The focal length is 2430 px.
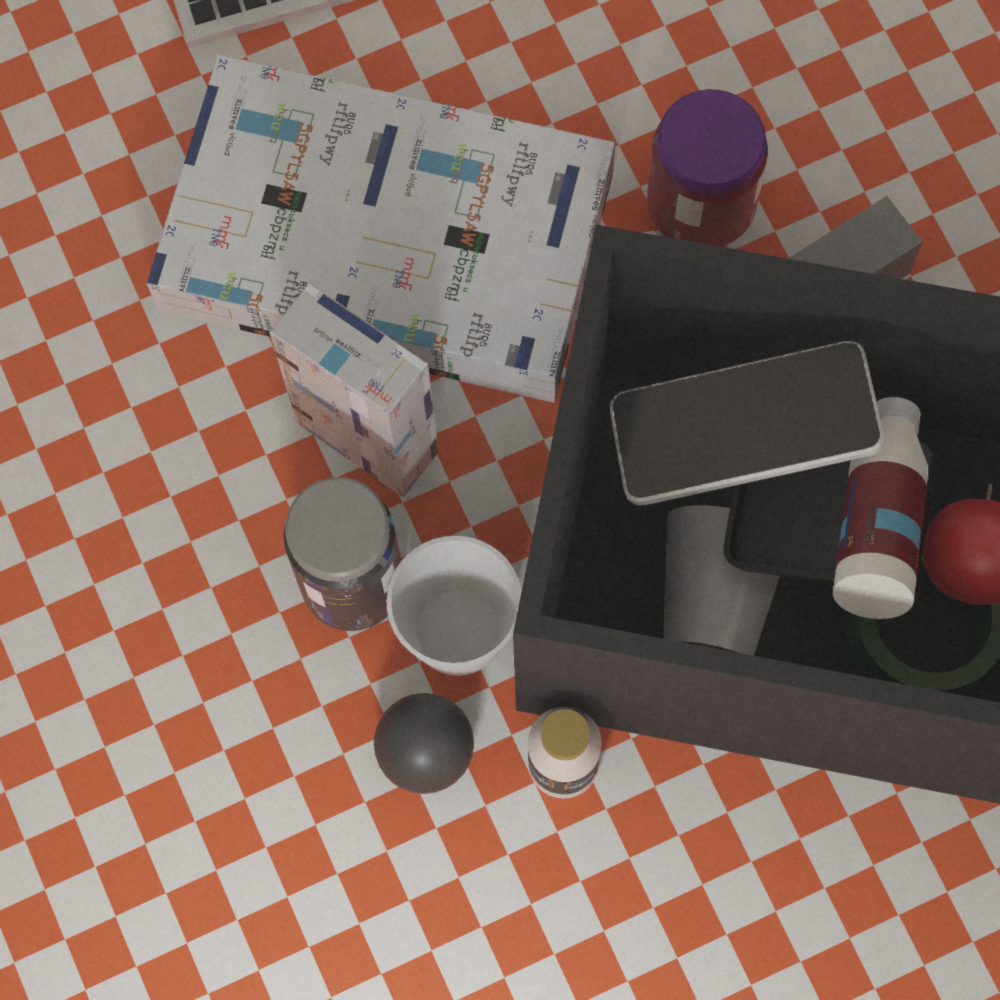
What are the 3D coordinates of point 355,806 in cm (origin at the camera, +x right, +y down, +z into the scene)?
(-9.5, 20.2, 159.7)

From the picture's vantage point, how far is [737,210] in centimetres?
164.7

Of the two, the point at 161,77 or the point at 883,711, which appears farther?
the point at 161,77

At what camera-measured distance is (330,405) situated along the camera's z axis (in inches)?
61.58

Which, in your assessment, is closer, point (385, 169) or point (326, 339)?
point (326, 339)

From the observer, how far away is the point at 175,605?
1638mm

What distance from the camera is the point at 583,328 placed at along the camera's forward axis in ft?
4.778

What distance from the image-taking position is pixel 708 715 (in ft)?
4.954

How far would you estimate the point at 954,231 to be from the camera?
1708 mm

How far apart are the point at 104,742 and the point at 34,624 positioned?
9.5cm

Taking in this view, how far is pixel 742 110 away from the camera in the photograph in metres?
1.619

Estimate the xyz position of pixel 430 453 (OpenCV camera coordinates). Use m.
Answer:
(-0.047, -0.032, 1.647)

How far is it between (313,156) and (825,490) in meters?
0.428

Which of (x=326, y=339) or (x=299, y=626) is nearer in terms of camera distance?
(x=326, y=339)

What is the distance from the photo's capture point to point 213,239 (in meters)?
1.655

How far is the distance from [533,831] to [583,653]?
0.713 ft

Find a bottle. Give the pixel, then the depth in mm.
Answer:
[564, 752], 1501 mm

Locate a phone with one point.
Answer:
(746,423)
